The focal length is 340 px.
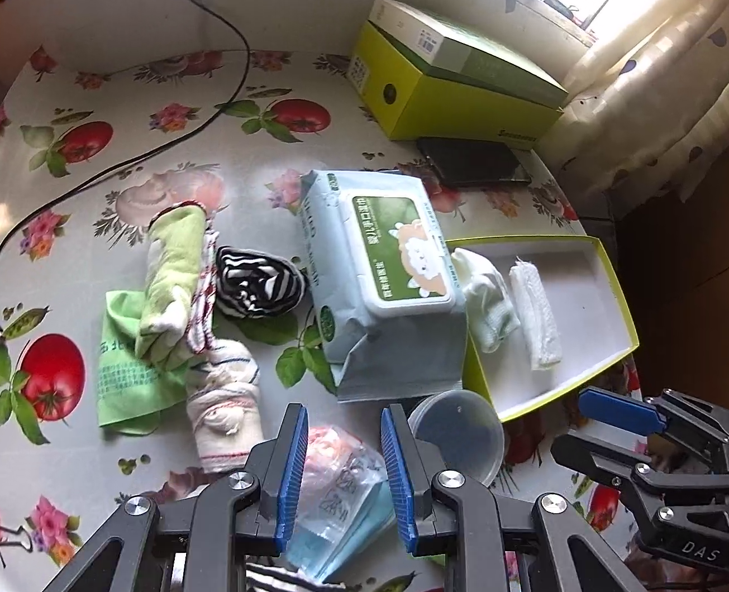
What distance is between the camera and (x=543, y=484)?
10.18 inches

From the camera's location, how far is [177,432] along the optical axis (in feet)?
0.63

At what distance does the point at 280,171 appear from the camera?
11.95 inches

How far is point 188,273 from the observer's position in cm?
18.4

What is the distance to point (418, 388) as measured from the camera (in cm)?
22.9

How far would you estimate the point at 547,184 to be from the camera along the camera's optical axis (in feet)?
1.49

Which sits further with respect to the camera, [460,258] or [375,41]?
[375,41]

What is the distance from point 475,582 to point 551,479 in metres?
0.30

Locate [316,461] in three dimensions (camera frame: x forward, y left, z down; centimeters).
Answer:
(17.0, 2.5, 9.0)

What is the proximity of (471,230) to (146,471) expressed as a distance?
14.30 inches

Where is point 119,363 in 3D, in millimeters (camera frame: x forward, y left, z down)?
(186, 166, 42)

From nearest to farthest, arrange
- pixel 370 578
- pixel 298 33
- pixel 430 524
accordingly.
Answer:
1. pixel 430 524
2. pixel 370 578
3. pixel 298 33

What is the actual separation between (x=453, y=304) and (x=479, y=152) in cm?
28.1

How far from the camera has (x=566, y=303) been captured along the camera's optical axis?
351 mm

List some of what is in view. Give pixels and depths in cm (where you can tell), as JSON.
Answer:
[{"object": "crinkly plastic packet", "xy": [338, 488], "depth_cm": 17.0}, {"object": "worktop", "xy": [80, 92]}, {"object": "knotted cream sock", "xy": [227, 405], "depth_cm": 17.4}, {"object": "green cloth", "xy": [125, 365], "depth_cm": 18.8}, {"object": "pale green roll", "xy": [172, 282], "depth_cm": 17.0}, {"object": "wipes pack", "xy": [383, 276], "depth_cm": 20.9}]

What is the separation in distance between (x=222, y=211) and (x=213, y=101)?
0.17 m

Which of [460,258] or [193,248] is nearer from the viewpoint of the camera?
[193,248]

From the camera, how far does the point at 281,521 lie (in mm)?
65
